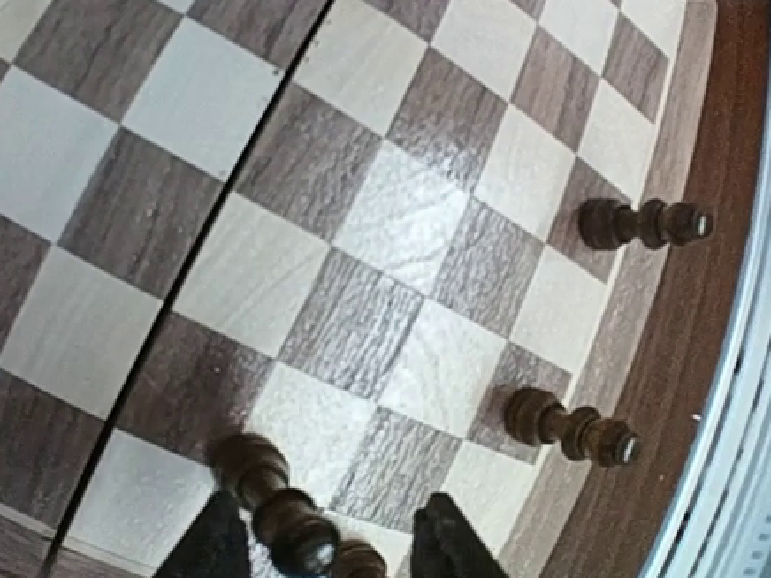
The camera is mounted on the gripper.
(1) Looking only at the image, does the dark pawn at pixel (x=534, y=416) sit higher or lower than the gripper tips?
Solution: Higher.
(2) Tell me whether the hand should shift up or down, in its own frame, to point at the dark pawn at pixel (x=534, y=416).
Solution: Down.
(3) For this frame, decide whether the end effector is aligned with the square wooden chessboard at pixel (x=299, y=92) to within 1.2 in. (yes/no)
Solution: No.
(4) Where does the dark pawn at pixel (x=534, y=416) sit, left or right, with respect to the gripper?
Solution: Right.
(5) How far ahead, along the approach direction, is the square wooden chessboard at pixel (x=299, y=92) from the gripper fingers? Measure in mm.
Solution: 79 mm.
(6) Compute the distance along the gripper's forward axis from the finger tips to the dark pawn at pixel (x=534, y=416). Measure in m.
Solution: 0.052 m.
